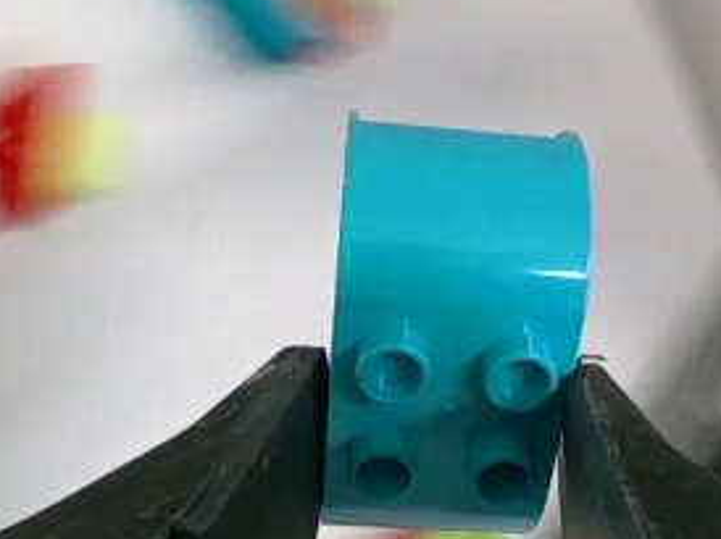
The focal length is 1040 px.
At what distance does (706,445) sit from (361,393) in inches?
25.94

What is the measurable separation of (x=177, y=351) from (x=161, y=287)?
28 mm

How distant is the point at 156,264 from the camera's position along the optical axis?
463mm

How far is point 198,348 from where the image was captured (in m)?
0.47

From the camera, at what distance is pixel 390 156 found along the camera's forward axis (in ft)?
0.46

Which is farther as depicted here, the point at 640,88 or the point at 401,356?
the point at 640,88

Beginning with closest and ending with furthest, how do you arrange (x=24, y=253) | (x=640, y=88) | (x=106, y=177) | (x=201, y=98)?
1. (x=24, y=253)
2. (x=106, y=177)
3. (x=201, y=98)
4. (x=640, y=88)

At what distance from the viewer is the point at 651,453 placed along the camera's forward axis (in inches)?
3.95

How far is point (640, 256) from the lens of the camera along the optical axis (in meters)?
0.73

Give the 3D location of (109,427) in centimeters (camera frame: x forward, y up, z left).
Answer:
(43.7, -6.4, 10.1)

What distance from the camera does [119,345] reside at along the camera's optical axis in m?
0.45

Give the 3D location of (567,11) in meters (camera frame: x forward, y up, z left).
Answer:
(0.719, 0.183, -0.147)

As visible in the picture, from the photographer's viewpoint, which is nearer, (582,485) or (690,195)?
(582,485)

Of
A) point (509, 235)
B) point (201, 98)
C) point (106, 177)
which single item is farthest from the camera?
point (201, 98)

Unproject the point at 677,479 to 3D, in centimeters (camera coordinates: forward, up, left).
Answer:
(9.4, -2.0, -2.9)

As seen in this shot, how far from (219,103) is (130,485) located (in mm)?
419

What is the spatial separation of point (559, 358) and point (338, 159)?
1.377 feet

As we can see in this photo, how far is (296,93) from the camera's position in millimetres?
534

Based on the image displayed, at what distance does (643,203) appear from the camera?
2.443ft

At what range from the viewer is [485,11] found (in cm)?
65.4

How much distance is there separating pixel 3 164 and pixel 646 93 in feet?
1.71

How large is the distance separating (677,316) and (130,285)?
1.463 ft

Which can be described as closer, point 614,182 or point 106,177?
point 106,177
